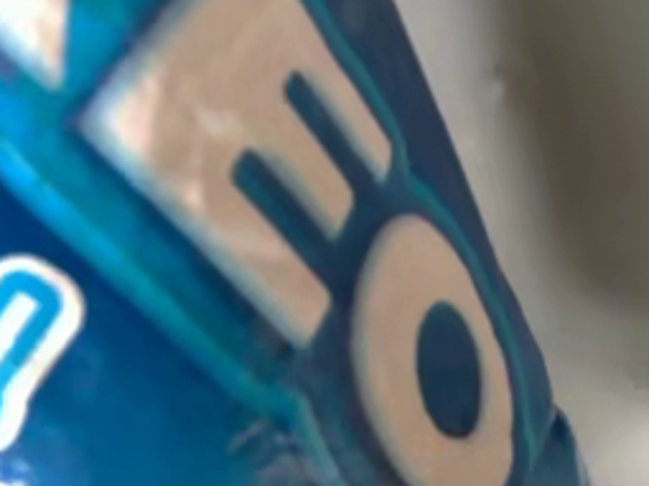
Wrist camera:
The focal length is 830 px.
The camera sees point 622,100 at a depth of 12 cm.
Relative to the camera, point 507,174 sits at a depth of 13 cm.
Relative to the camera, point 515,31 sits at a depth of 13 cm.
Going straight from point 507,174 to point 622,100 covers 2 cm.
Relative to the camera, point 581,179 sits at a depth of 13 cm.
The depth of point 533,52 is 13 cm.
